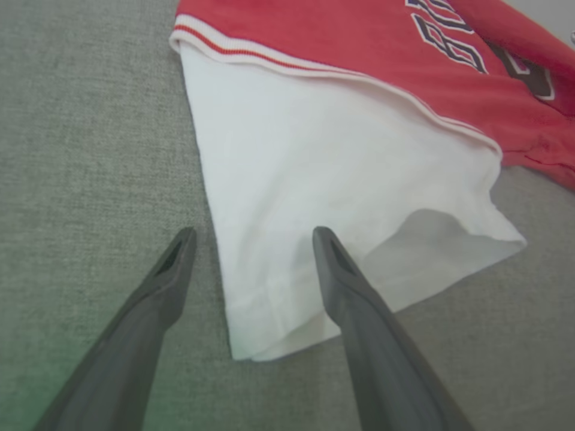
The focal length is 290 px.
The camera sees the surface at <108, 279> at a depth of 8.4cm.
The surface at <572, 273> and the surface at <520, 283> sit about 4.9cm from each other.
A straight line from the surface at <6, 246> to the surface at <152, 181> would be 4.8cm long.
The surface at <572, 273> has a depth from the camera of 17.0cm.
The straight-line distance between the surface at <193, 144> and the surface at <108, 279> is 5.8cm.
